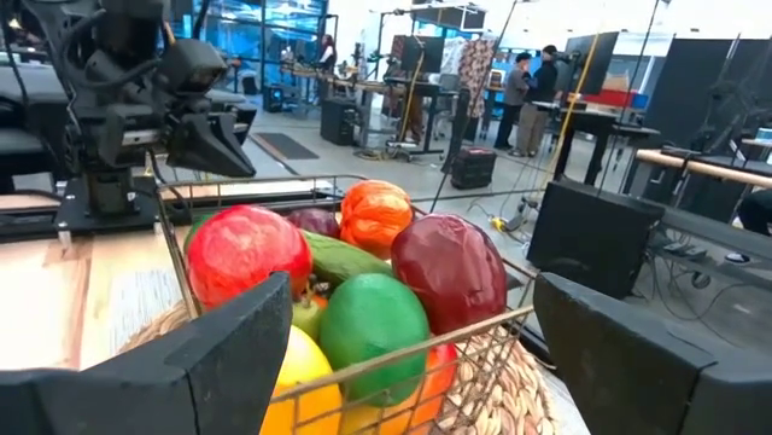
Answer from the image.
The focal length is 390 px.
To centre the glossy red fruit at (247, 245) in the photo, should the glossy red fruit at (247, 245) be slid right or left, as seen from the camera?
right
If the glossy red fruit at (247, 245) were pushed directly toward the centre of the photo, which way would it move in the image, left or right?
right
